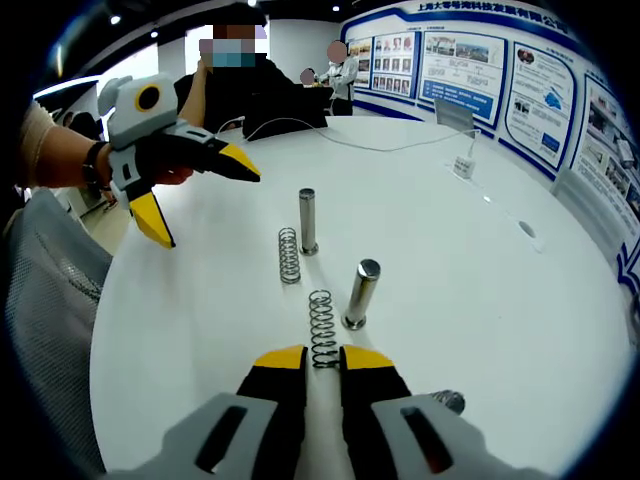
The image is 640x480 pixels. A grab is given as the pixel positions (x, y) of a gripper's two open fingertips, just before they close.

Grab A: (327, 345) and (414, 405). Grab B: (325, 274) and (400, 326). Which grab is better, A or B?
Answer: B

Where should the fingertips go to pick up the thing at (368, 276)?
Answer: [[316, 313], [396, 288]]

